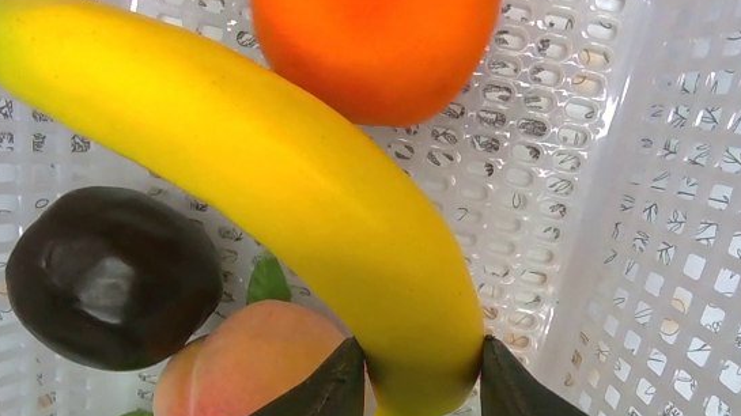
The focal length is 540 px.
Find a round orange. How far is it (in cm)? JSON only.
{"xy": [381, 31], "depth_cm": 14.2}
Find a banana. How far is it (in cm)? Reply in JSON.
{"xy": [163, 95], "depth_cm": 10.8}
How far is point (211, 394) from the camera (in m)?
0.171
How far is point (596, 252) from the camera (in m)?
0.207
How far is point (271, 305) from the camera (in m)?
0.196
